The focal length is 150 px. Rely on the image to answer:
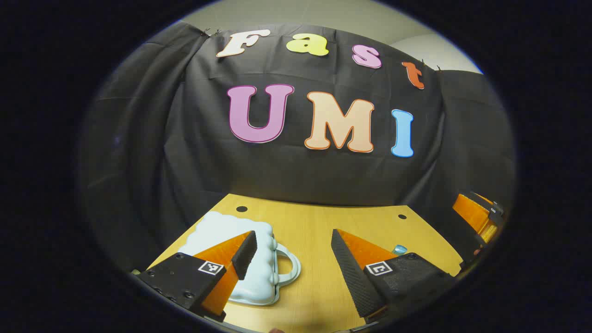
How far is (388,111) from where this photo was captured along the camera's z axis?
0.590 metres

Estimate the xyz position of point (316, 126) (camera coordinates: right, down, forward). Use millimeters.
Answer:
(87, -210, 613)

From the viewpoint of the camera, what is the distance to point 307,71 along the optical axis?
0.534m

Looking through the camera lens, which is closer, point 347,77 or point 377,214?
point 347,77

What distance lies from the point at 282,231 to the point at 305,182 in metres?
0.288

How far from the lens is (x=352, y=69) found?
0.531m

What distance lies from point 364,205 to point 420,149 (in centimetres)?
50.9

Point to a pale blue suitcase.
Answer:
(262, 265)

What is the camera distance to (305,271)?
32.4 centimetres

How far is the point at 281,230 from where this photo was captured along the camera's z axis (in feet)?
1.675

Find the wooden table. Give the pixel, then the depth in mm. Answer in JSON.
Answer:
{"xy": [314, 231], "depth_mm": 520}

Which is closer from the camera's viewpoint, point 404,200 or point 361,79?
point 361,79

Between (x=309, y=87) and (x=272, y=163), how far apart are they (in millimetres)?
431

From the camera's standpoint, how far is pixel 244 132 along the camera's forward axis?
2.016 ft

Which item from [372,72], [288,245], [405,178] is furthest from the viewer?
[405,178]

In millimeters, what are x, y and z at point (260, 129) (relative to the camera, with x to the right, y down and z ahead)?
(-155, -197, 610)

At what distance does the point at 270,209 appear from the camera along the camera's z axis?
0.645 meters

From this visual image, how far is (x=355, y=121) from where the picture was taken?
0.606 m

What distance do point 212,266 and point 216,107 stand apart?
739 millimetres
